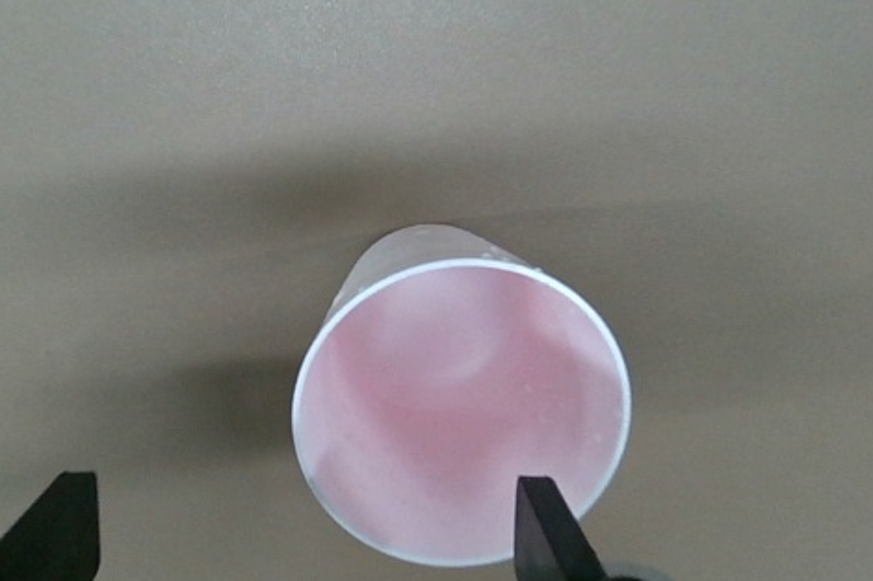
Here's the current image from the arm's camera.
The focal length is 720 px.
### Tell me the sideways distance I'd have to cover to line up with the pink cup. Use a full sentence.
The arm's lateral step to align the jaws with the pink cup is 46 millimetres to the right.

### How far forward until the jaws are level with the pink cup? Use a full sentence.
Along the tool axis, the pink cup sits beyond the tool tip by 71 millimetres.

